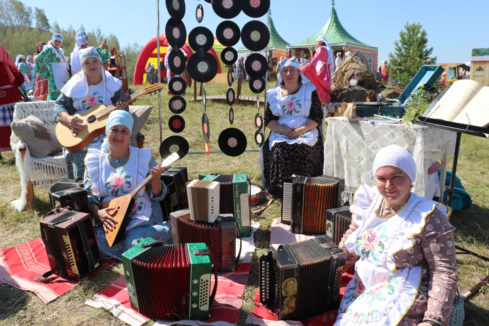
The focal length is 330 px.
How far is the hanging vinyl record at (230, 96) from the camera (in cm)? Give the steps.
Endpoints: (230, 87), (230, 105)
Physical size ≈ 27.6 cm
Size in pixels = 105 − 87 = 18 px
Depth = focal length × physical size ÷ size in pixels = 330 × 27.6 ÷ 18 = 506.0 cm
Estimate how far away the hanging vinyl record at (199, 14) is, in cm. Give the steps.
Endpoints: (199, 4), (199, 23)
Physical size ≈ 26.4 cm
Size in pixels = 23 − 4 = 19 px
Depth = focal length × physical size ÷ size in pixels = 330 × 26.4 ÷ 19 = 458.5 cm
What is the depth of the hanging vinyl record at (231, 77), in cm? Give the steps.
Endpoints: (228, 66), (230, 86)
Physical size ≈ 31.6 cm
Size in pixels = √((230 − 228)² + (86 − 66)²) = 20 px
Depth = focal length × physical size ÷ size in pixels = 330 × 31.6 ÷ 20 = 521.4 cm
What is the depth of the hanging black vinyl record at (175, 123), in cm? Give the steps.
Endpoints: (176, 114), (176, 132)
Physical size ≈ 27.7 cm
Size in pixels = 132 − 114 = 18 px
Depth = focal length × physical size ÷ size in pixels = 330 × 27.7 ÷ 18 = 507.8 cm
